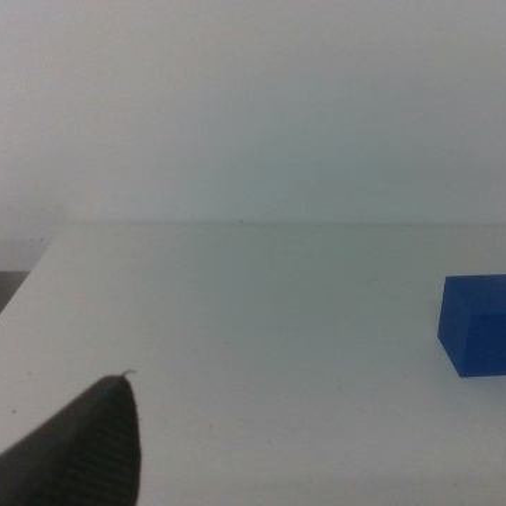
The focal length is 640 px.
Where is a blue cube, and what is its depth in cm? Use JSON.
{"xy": [494, 314], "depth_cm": 40.7}
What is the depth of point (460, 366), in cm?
43.1
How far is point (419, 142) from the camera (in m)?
0.614
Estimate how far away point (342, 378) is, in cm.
42.7
